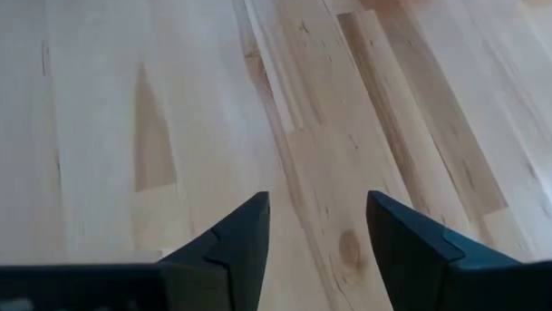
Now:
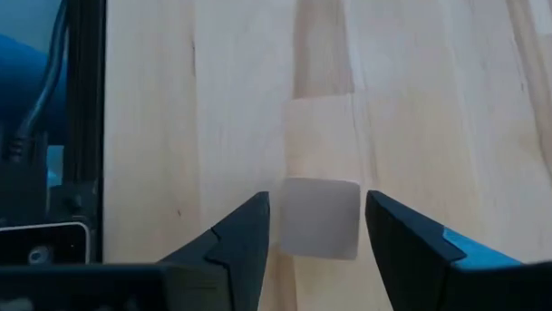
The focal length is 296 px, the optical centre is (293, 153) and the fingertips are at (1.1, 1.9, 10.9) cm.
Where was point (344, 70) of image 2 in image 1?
[170, 167]
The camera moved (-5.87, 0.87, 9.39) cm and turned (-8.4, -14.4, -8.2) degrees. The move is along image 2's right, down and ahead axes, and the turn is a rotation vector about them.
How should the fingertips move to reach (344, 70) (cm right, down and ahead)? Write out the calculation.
Match in image 1: (170, 167)
Lens distortion: small
Corrected for the turn = (170, 167) rotated by (8.4, 14.4, 8.2) degrees = (252, 112)
Parallax in x = 252 - 344 = -92 px
Pixels from centre = 252 - 293 = -41 px
Depth = (focal length × move right - pixels from centre × move ahead) / parallax = (296 × (-5.87) - (-41) × 9.39) / (-92) = (-1737.52 - (-384.99)) / (-92) = -1352.53 / (-92) = 14.7 cm
Right of the camera = (x - centre x) × depth / focal length = (344 - 293) × 14.7 / 296 = 2.5 cm
Down from the camera = (y - centre y) × depth / focal length = (70 - 153) × 14.7 / 296 = -4.1 cm
From the fingertips = (right, down, depth) - fingertips = (2.5, -4.1, 14.7) - (1.1, 1.9, 10.9) = (1.4, -6.0, 3.8) cm
Between the fingers? no
